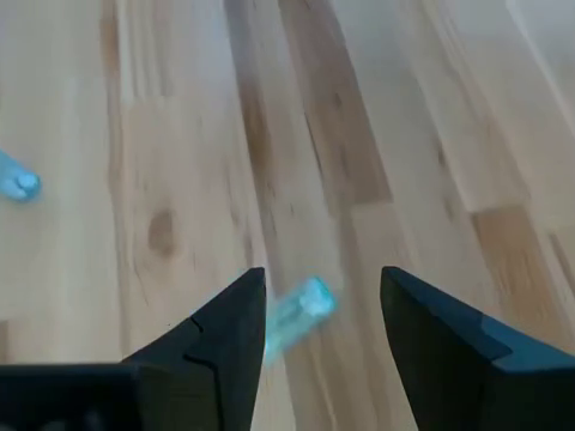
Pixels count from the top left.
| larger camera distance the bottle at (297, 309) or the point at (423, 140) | The point at (423, 140). |
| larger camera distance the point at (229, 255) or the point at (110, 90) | The point at (110, 90). |
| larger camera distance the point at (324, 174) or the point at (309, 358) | The point at (324, 174). |
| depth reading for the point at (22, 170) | 25.9 cm. |
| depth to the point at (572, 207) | 24.5 cm. |
